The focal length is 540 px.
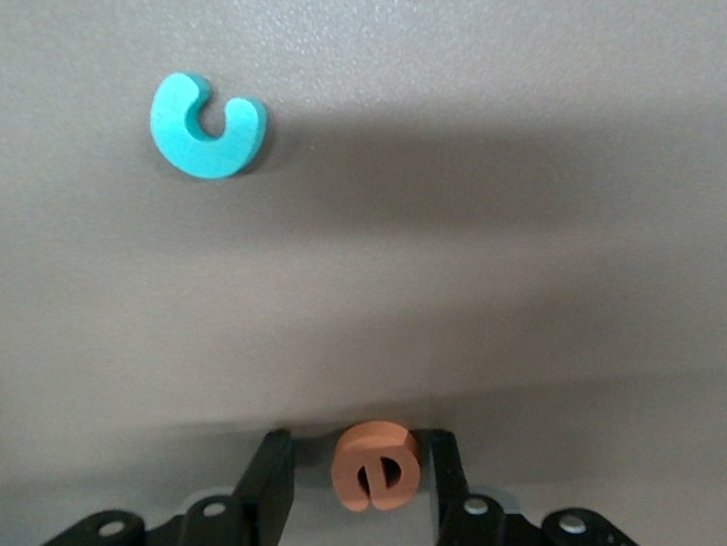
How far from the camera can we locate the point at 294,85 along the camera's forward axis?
0.421ft

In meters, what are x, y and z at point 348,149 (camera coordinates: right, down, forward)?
(-0.003, -0.030, 0.132)

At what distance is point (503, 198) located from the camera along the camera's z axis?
134mm

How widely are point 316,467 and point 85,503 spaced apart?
7.2 centimetres

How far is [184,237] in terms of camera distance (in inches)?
5.56

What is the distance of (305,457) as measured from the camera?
0.160m

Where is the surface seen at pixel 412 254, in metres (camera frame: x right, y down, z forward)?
(0.013, -0.005, 0.139)

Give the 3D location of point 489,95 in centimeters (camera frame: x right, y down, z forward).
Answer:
(3.0, -4.2, 12.6)

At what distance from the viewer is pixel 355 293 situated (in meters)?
0.143

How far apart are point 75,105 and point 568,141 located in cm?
12.0

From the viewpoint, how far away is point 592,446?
0.154 metres

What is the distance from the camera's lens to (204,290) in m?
0.145

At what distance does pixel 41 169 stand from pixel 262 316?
6.6cm

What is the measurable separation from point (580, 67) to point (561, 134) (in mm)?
16

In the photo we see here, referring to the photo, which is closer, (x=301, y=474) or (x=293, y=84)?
(x=293, y=84)

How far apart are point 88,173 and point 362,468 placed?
0.107 m

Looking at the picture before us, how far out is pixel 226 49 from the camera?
0.415ft

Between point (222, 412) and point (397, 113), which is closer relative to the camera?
point (397, 113)

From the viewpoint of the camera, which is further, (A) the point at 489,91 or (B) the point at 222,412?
(B) the point at 222,412

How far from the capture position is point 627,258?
0.137 meters

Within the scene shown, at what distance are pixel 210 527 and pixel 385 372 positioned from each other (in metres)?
0.058
